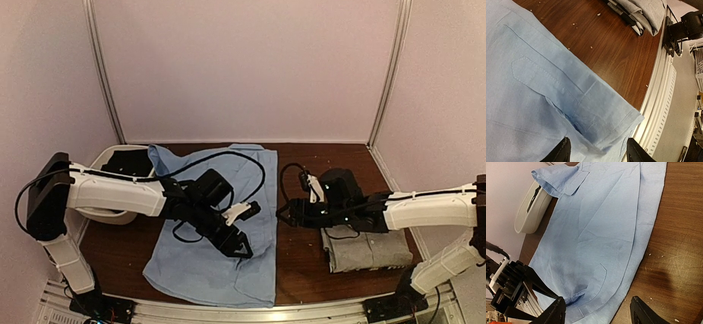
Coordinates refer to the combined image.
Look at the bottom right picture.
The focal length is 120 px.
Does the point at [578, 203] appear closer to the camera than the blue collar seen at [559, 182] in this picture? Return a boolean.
True

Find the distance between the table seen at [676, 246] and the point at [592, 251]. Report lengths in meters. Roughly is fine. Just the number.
0.17

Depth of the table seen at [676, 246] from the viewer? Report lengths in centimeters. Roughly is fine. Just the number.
16

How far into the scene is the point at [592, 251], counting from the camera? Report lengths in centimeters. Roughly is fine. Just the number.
25

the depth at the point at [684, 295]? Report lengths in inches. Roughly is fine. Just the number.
5

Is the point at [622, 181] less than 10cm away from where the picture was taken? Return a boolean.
False

